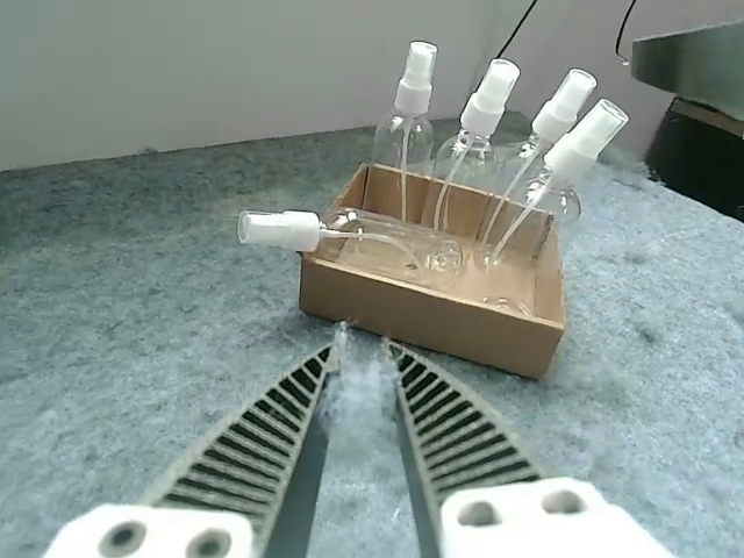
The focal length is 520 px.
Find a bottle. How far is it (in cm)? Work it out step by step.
Position in the image: (403, 134)
Edge pixels: (378, 126), (433, 133)
Span in the image = √((433 − 378)² + (133 − 126)²) = 55 px
Real span ≈ 4.0 cm
Distance from the camera = focal length × real span ÷ span in the image = 520 × 4.0 ÷ 55 = 37.8 cm
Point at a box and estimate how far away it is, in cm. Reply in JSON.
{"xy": [450, 322], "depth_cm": 30.0}
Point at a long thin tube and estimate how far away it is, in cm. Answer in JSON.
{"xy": [329, 233], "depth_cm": 30.9}
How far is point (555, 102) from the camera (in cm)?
32.8
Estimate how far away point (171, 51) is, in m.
0.434
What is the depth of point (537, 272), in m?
0.397
